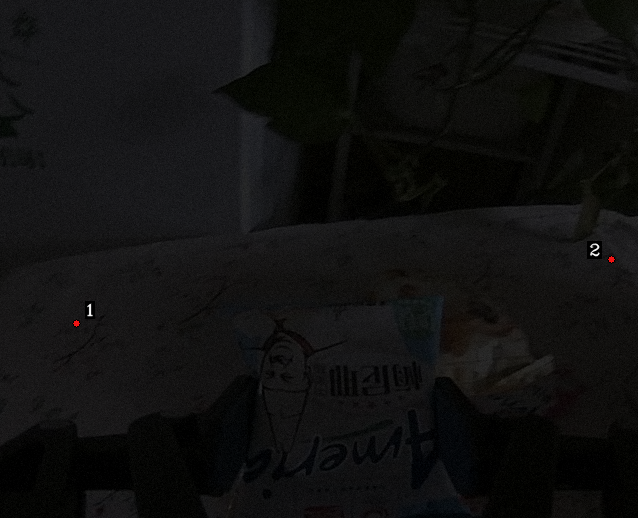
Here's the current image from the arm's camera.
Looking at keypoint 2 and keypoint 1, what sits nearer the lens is keypoint 1.
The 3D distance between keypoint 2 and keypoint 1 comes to 16.1 inches.
